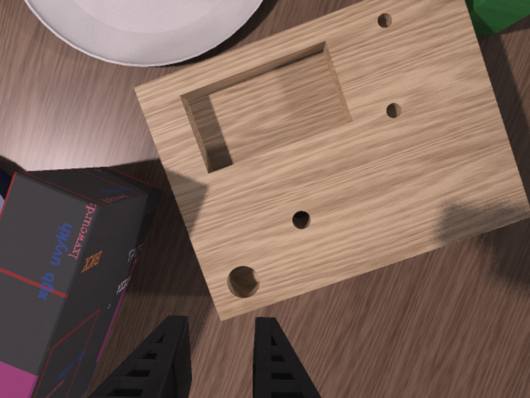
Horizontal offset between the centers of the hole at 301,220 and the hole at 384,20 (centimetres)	10.8
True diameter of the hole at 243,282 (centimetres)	1.7
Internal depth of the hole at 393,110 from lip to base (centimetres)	1.1
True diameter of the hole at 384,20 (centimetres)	0.7
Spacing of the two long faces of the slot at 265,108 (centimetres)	4.2
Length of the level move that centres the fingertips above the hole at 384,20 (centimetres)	12.7
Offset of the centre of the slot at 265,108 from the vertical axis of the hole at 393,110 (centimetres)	6.5
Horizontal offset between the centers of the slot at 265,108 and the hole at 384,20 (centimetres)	7.3
